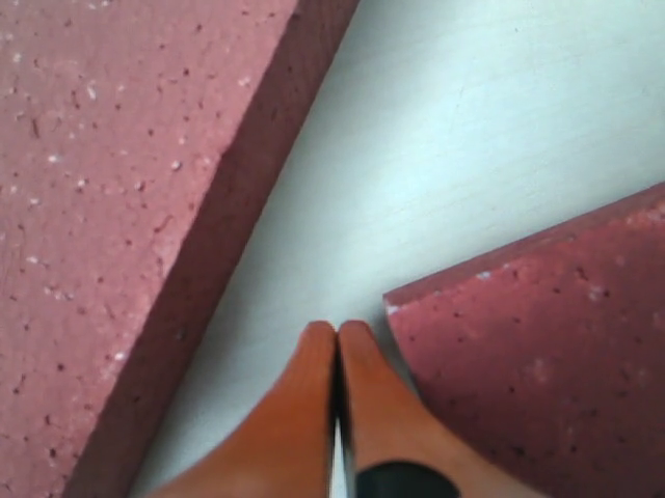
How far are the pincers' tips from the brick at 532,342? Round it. That's about 2 in.
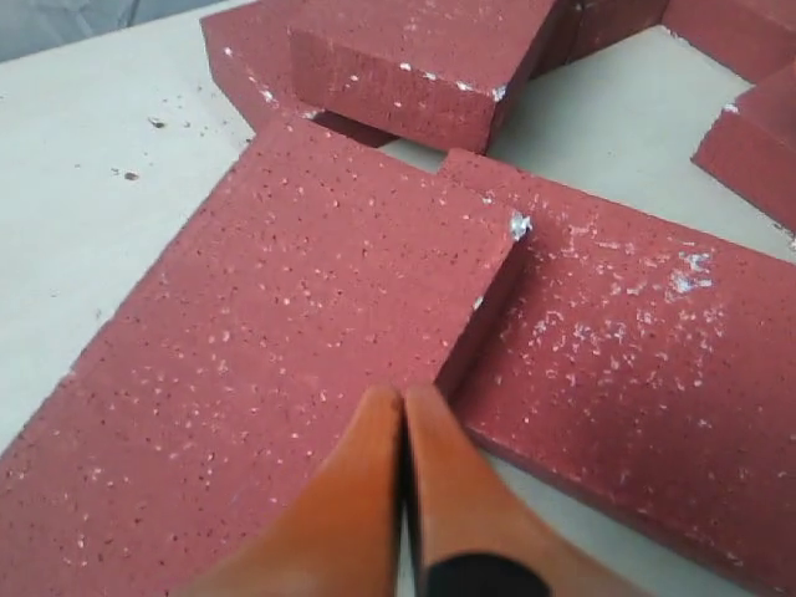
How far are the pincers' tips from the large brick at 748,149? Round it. That's about 14 in.
